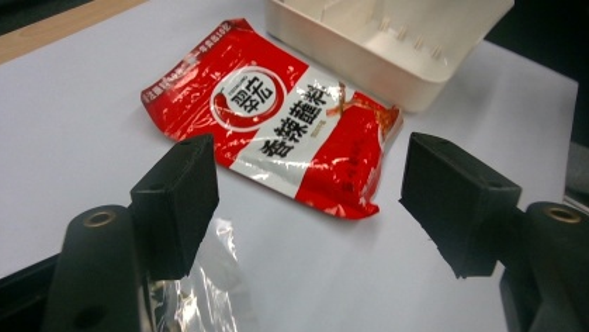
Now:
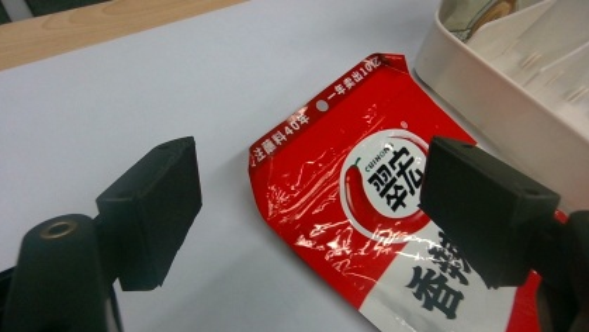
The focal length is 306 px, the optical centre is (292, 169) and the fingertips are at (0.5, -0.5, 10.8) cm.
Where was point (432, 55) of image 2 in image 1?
[269, 16]
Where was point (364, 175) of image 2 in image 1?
[228, 97]
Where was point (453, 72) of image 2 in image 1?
[285, 24]
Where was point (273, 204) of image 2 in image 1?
[168, 124]
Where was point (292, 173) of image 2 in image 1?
[178, 104]
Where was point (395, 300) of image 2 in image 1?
[252, 157]
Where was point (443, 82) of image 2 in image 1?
[283, 33]
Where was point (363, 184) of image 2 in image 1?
[227, 102]
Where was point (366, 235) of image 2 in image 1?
[232, 130]
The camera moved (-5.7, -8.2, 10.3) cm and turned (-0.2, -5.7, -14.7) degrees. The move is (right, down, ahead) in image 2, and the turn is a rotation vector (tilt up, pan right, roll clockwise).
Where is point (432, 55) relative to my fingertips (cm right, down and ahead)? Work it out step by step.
Match in image 1: (269, 16)
Lens distortion: small
With the camera's turn undone = (269, 16) rotated by (0.2, 5.7, 14.7) degrees = (339, 17)
Disparity in x = 339 − 432 = -93 px
Pixels from centre = 339 − 292 = 47 px
Depth = (focal length × move right − pixels from centre × move ahead) / disparity = (306 × (-5.7) − 47 × 10.3) / (-93) = (-1744.2 − 484.1) / (-93) = -2228.3 / (-93) = 24.0 cm
Right of the camera = (x − centre x) × depth / focal length = (432 − 292) × 24.0 / 306 = 11.0 cm
Down from the camera = (y − centre y) × depth / focal length = (55 − 169) × 24.0 / 306 = -8.9 cm
From the fingertips = (right, down, depth) − fingertips = (11.0, -8.9, 24.0) − (0.5, -0.5, 10.8) = (10.5, -8.4, 13.2) cm
If I closed now, would that point be between the fingertips? no
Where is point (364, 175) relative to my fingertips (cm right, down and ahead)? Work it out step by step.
Match in image 1: (228, 97)
Lens distortion: small
With the camera's turn undone = (228, 97) rotated by (0.2, 5.7, 14.7) degrees = (279, 87)
Disparity in y = 87 − 175 = -88 px
Pixels from centre = 87 − 169 = -82 px
Depth = (focal length × move down − pixels from centre × move ahead) / disparity = (306 × (-8.2) − (-82) × 10.3) / (-88) = (-2509.2 − (-844.6)) / (-88) = -1664.6 / (-88) = 18.9 cm
Right of the camera = (x − centre x) × depth / focal length = (364 − 292) × 18.9 / 306 = 4.4 cm
Down from the camera = (y − centre y) × depth / focal length = (175 − 169) × 18.9 / 306 = 0.4 cm
From the fingertips = (right, down, depth) − fingertips = (4.4, 0.4, 18.9) − (0.5, -0.5, 10.8) = (3.9, 0.9, 8.1) cm
If I closed now, would that point be between the fingertips? no
